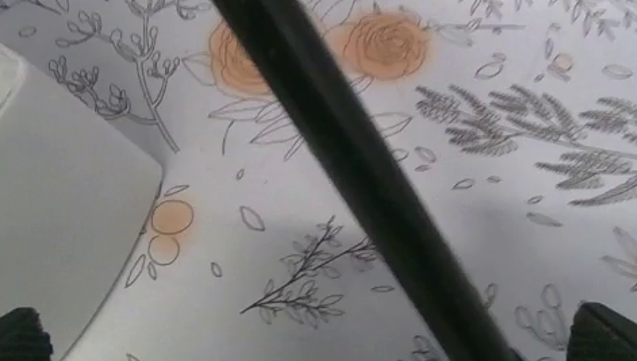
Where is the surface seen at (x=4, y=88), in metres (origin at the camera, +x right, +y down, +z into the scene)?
(-0.066, -0.019, 0.118)

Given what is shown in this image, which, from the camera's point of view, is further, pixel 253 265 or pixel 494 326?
pixel 253 265

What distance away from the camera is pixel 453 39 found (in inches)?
7.51

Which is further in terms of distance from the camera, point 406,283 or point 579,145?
point 579,145

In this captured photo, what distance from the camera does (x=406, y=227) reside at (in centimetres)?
11.2

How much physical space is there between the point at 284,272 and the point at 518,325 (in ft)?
0.21

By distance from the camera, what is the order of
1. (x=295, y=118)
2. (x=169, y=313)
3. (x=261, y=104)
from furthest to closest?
(x=261, y=104) > (x=169, y=313) > (x=295, y=118)

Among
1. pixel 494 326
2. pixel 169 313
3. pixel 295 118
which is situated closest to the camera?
pixel 295 118

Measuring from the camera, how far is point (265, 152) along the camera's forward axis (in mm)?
180

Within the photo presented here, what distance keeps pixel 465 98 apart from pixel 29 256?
0.429 ft

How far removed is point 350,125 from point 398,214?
20 millimetres

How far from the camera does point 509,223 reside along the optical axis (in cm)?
16.6

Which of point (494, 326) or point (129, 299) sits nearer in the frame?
point (494, 326)

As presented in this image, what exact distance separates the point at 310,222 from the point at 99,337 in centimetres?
6.7

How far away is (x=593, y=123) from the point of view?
6.93 inches

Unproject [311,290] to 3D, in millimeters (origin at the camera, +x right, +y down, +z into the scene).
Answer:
(-2, 30, 163)

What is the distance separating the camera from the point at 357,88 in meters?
0.19

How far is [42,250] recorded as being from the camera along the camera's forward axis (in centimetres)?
13.8

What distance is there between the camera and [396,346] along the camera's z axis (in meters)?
0.16

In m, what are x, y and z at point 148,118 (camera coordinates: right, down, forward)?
(-0.056, -0.020, 0.187)

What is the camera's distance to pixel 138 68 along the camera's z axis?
195 mm

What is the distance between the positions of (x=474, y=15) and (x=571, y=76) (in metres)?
0.04
